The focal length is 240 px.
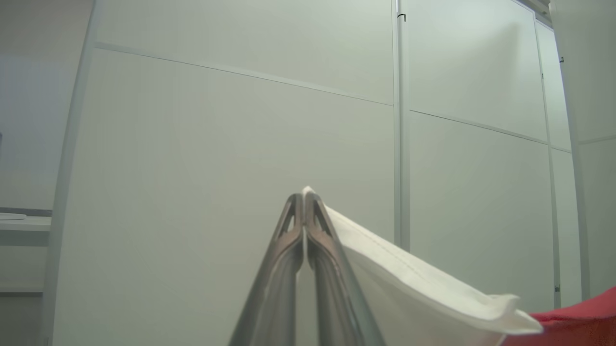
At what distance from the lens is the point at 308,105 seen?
1.962 feet

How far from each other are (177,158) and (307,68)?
383 mm

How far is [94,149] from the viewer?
0.452 metres

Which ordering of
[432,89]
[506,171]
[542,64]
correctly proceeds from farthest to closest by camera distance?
[542,64] > [506,171] > [432,89]

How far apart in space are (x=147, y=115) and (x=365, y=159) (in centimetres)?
52.0

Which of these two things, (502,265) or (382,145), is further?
(502,265)

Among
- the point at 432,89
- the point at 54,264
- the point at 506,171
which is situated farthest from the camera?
the point at 506,171

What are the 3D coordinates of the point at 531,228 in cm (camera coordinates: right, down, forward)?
(82.8, 16.5, 83.0)

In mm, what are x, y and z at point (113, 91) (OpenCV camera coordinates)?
(-393, -190, 468)

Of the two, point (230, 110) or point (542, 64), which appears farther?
point (542, 64)

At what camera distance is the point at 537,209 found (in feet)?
2.789

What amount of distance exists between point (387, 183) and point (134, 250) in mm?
612

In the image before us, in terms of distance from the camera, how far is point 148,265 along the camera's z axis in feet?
1.530

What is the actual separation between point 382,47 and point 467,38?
1.234 feet

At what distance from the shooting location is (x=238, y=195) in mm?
531

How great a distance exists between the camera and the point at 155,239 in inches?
18.63

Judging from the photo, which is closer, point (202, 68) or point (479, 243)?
point (202, 68)

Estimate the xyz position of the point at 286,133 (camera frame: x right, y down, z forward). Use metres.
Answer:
(-0.049, -0.121, 0.575)

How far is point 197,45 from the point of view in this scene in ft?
1.723

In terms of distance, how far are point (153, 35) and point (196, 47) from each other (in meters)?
0.089

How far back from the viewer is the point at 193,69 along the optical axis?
0.519 metres

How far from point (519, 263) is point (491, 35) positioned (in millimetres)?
840

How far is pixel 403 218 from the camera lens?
0.661 meters
